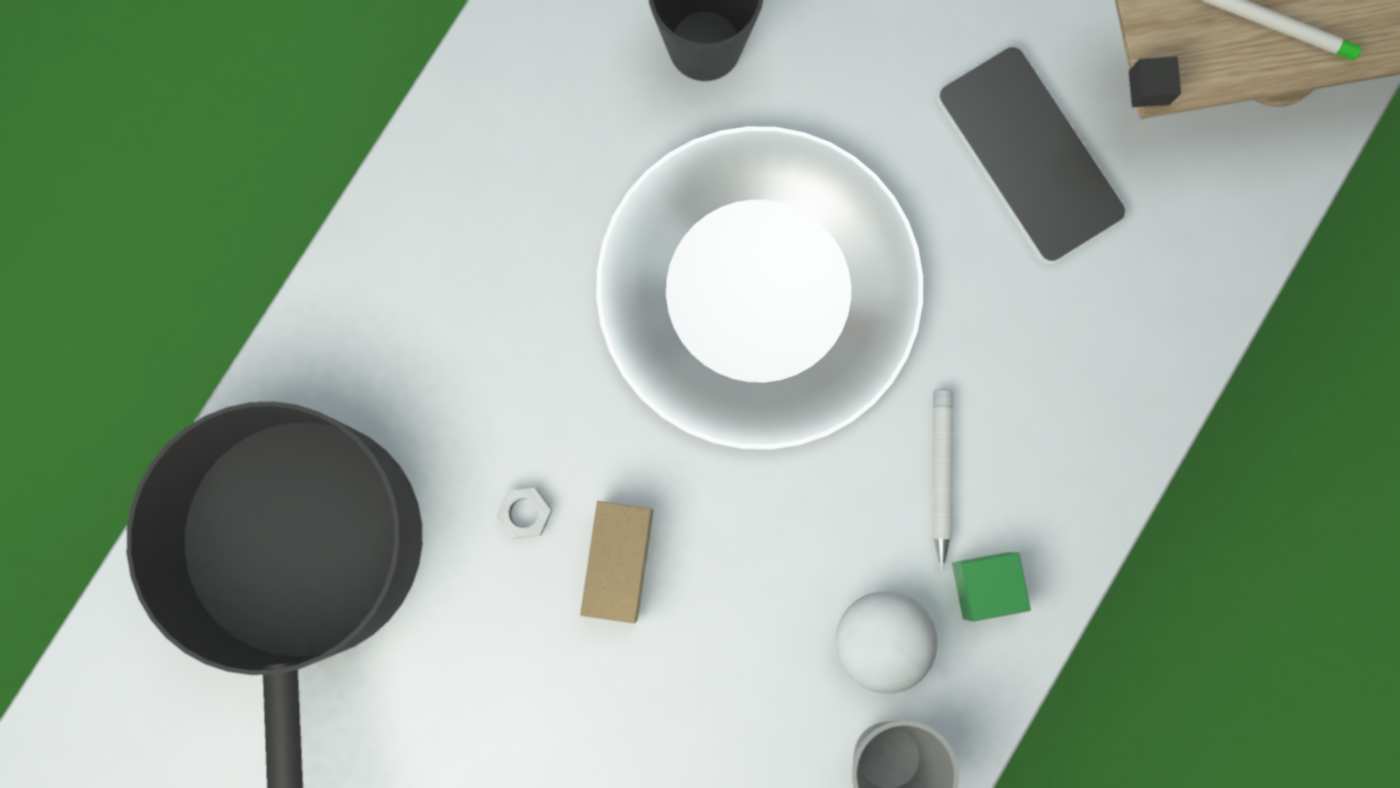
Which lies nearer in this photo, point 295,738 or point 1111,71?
point 295,738

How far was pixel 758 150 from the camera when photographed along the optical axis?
103.9 cm

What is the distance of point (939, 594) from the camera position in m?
1.023

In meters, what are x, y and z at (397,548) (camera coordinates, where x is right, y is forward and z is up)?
(-0.188, 0.931, -0.096)

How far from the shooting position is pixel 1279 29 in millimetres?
952

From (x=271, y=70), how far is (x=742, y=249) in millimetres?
941

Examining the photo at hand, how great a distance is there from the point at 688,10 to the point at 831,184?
160 mm

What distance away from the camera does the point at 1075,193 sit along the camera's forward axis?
1044mm

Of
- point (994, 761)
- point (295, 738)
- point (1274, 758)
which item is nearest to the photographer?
point (295, 738)

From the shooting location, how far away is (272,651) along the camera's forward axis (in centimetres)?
101.4

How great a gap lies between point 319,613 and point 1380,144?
1366 millimetres

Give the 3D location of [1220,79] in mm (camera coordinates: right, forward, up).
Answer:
(332, 955, 200)

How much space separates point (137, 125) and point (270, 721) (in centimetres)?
106.4

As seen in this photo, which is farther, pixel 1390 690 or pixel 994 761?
pixel 1390 690

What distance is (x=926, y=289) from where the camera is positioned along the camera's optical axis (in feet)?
3.429

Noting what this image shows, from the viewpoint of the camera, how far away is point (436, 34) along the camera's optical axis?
1771 mm

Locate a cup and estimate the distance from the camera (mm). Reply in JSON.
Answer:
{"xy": [903, 757], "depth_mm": 1008}

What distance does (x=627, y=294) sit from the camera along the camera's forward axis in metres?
1.030

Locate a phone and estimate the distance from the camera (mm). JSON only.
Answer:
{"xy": [1031, 155], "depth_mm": 1047}
